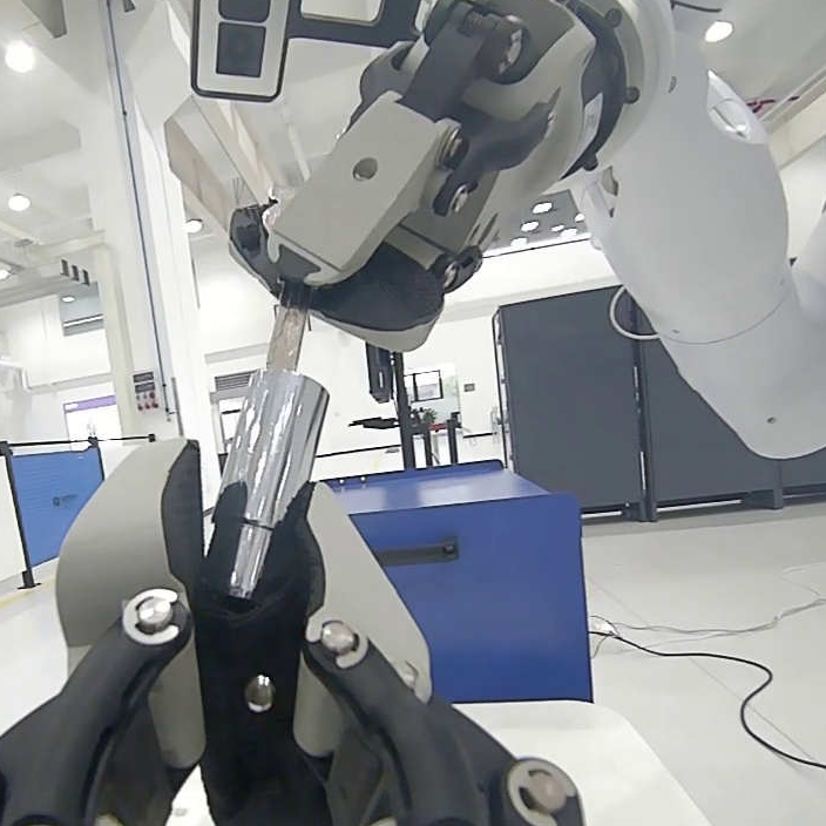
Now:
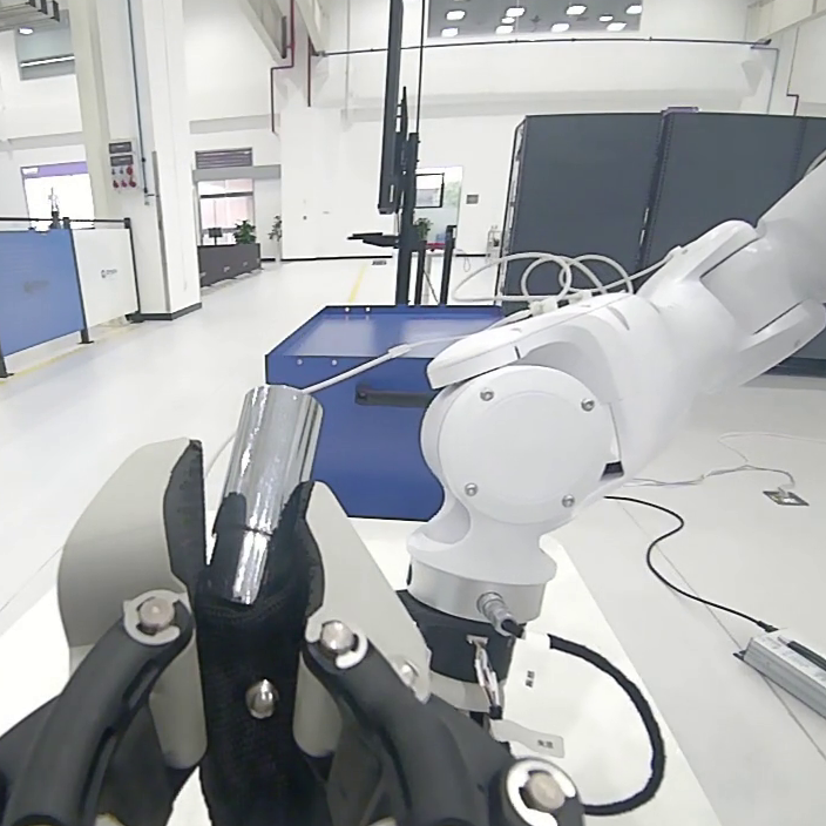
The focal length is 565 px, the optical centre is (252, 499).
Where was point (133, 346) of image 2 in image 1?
hidden
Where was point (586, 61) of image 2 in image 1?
[547, 264]
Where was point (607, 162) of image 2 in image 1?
[585, 335]
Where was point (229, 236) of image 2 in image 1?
hidden
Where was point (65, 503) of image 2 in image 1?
hidden
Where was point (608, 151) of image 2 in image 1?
[583, 326]
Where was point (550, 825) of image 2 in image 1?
on the gripper
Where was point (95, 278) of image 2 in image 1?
hidden
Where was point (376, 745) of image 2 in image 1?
on the gripper
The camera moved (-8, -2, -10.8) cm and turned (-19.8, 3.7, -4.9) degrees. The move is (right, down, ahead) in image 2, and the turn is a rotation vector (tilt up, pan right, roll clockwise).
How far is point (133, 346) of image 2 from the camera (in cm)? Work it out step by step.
Match in image 1: hidden, so can't triangulate
Depth ≈ 537.0 cm
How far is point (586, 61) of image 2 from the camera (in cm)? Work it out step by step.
Match in image 1: (547, 264)
Lens distortion: too large to triangulate
Depth ≈ 611.0 cm
